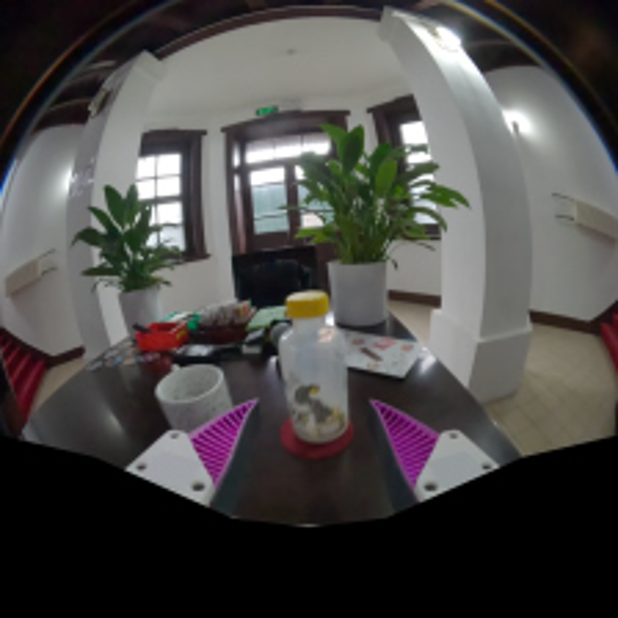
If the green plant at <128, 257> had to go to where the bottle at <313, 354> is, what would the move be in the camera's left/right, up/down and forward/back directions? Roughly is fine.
Right: 55 cm; down: 19 cm; back: 34 cm.
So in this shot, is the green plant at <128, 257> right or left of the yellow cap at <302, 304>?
Left.
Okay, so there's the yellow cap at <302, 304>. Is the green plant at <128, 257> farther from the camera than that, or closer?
Farther.
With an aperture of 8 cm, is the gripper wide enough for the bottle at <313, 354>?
Yep.
